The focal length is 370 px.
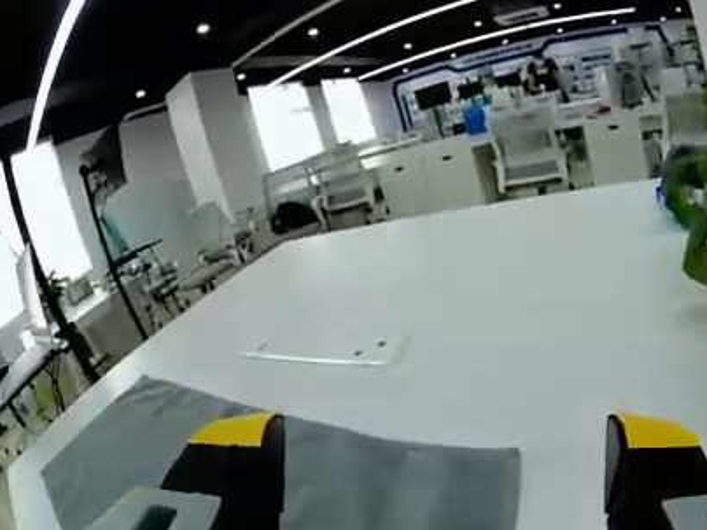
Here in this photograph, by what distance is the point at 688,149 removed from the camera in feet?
1.480

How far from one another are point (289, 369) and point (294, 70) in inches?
235.51

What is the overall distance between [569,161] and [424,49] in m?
4.290

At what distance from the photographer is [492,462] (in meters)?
0.251

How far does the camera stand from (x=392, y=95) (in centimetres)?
574.8

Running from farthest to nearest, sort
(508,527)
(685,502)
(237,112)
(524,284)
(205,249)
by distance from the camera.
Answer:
(237,112), (205,249), (524,284), (508,527), (685,502)

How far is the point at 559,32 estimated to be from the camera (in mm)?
4454

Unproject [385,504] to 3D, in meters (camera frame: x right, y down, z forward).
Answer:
(0.016, 0.192, 0.253)

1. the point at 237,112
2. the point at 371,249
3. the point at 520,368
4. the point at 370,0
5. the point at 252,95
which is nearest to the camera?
the point at 520,368

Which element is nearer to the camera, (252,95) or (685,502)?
(685,502)

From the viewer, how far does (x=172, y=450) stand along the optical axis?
40.6 cm

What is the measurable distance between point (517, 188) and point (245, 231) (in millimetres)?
2724

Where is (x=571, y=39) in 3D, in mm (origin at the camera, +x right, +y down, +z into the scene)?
(3306, -3709, 4404)

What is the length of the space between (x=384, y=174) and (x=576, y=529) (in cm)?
289.1

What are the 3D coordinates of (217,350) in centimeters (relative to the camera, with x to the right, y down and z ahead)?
(-26.0, 15.8, 65.3)

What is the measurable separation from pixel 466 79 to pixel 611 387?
6.047m

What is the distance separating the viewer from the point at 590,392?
265 mm

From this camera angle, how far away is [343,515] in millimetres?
256

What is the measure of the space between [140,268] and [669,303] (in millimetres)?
2724

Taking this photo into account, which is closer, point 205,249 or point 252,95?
point 205,249

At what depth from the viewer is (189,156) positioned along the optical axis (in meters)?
4.396

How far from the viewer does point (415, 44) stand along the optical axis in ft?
17.549

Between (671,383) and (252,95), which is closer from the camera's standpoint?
(671,383)
